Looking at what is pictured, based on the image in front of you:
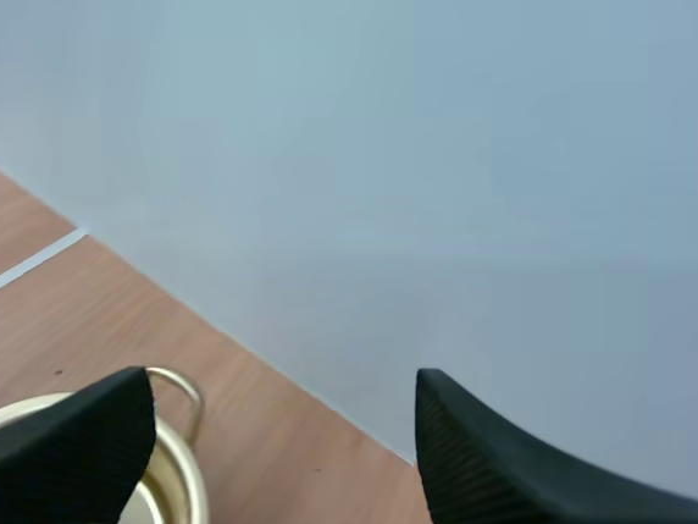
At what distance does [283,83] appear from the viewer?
26.1 centimetres

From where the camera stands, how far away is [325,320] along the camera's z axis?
0.37m

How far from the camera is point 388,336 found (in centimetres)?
34.0

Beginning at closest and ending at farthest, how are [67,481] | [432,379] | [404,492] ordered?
1. [67,481]
2. [432,379]
3. [404,492]

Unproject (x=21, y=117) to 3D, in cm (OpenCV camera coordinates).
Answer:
(-30.3, -13.3, 42.5)

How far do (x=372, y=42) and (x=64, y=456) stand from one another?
0.21m

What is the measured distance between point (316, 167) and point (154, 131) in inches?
5.55

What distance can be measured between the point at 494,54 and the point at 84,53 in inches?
11.43

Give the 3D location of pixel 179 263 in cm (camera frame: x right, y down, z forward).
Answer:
(-15.3, 0.1, 42.3)

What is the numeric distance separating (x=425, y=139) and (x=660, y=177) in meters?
0.10

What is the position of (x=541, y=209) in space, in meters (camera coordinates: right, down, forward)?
(0.093, -0.026, 0.231)

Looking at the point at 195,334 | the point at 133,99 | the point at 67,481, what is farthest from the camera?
the point at 195,334

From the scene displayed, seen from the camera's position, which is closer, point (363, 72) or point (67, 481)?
point (67, 481)

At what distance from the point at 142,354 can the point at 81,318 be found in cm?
6.7

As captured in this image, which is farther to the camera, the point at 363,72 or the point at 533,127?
the point at 363,72

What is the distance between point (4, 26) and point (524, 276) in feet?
1.40

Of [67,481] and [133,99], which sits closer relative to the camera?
[67,481]

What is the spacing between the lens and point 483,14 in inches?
7.64

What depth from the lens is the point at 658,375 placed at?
25.4 centimetres

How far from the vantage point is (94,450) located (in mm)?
88

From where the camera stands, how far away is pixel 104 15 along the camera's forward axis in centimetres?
30.0

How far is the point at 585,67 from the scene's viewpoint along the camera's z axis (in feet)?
0.62

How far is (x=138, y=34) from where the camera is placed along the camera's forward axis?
0.29 metres
